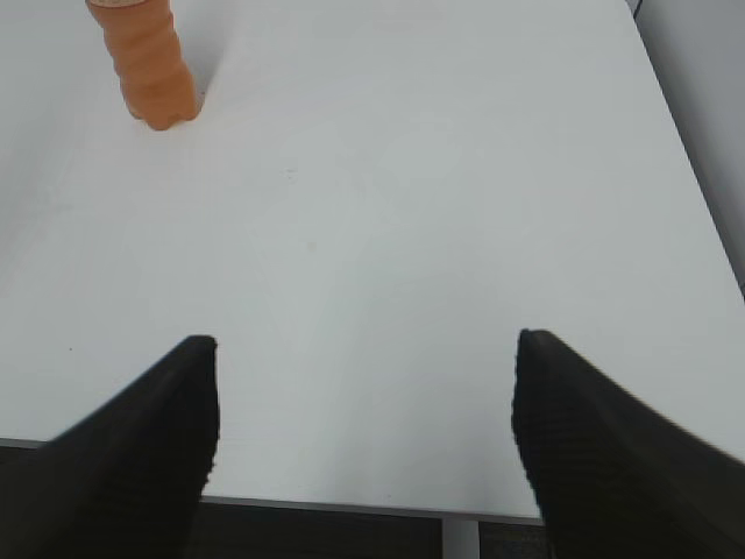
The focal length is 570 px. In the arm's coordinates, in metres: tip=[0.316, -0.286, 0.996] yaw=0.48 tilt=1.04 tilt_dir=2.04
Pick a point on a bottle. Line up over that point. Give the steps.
Bottle: pixel (141, 37)
Where the gripper would land: (355, 555)
Gap right in the image ≈ -0.160 m
Gap up in the image ≈ 0.337 m
Image right, in the arm's axes = (cos(yaw), sin(yaw)) = (cos(0.48), sin(0.48)) = (0.887, 0.462)
Image up, in the arm's axes = (-sin(yaw), cos(yaw)) = (-0.462, 0.887)
Move = gap right * image right + gap up * image up = -0.160 * (0.887, 0.462) + 0.337 * (-0.462, 0.887) = (-0.298, 0.225) m
Goal = tip + move = (0.316, -0.286) + (-0.298, 0.225) = (0.018, -0.061) m
Distance to move = sqrt((-0.298)^2 + 0.225^2) = 0.373 m
Lined up before the move (within 0.02 m)? 0.373 >= 0.02, so no
